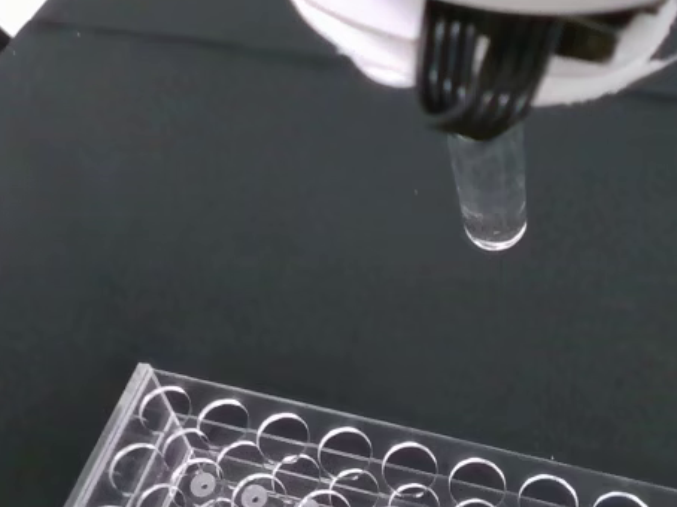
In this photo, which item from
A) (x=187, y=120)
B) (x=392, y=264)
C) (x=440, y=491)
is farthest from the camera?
(x=187, y=120)

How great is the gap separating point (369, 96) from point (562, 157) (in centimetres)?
12.1

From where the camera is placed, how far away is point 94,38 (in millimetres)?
609

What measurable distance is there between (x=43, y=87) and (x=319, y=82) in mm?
178

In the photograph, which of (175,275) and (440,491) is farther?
(175,275)

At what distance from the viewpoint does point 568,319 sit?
428mm

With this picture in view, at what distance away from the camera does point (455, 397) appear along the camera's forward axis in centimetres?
40.9

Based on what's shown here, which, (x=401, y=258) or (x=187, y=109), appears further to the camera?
(x=187, y=109)

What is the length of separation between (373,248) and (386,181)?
48 mm

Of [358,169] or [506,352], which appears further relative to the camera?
[358,169]

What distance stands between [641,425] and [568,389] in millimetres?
33

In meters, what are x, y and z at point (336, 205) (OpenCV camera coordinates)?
(-0.001, -0.026, 0.491)

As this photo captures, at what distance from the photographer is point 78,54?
0.600 m

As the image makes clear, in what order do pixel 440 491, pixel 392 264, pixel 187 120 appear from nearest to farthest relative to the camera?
pixel 440 491 < pixel 392 264 < pixel 187 120

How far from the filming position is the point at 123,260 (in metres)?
0.484

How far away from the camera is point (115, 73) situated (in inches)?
22.95

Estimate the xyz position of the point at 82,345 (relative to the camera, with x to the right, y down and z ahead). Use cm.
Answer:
(-12.6, 4.5, 45.2)

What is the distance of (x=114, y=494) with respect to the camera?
0.342m

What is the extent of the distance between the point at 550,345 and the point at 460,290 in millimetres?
52

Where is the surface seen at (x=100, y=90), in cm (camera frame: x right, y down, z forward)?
(-15.0, -10.3, 57.5)

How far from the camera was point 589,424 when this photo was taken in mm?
394

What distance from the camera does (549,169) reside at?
1.600 ft

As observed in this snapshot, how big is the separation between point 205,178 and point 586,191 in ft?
0.687
